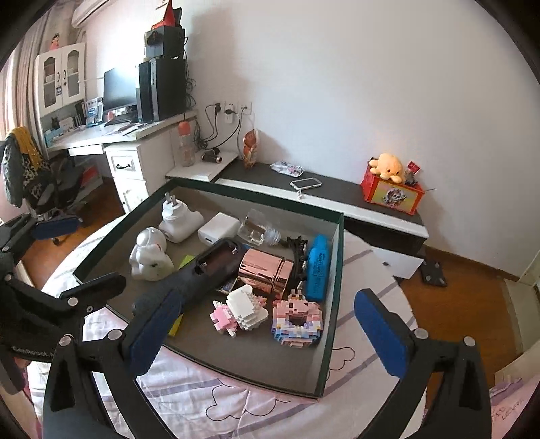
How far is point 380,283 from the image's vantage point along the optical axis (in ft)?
0.803

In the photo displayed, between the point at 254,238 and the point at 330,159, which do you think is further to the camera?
the point at 330,159

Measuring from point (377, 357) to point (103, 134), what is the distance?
1.416 meters

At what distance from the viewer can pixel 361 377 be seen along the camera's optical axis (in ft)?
0.507

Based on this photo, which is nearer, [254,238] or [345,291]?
[345,291]

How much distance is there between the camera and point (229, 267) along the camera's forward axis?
226 millimetres

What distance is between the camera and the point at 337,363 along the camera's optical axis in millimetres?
169

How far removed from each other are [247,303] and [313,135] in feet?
3.557

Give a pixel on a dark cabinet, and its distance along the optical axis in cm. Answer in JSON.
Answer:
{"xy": [337, 196], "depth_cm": 101.0}

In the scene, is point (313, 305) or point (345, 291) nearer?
point (313, 305)

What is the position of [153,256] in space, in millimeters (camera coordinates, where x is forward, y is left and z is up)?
(205, 124, -28)

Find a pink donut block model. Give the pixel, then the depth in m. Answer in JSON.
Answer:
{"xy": [297, 320], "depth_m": 0.191}

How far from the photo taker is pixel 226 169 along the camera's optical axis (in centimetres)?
113.5

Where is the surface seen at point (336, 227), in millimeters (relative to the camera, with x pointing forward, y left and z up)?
(282, -99, 6)

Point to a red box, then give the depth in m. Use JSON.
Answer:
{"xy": [391, 196], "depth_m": 0.930}

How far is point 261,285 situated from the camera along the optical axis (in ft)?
0.697

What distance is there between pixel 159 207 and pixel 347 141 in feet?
3.463

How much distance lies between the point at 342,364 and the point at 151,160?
3.529ft

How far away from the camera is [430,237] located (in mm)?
1206

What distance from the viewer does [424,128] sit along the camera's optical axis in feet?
2.624

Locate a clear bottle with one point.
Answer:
(256,231)

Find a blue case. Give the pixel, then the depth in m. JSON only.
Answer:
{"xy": [317, 266], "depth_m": 0.248}
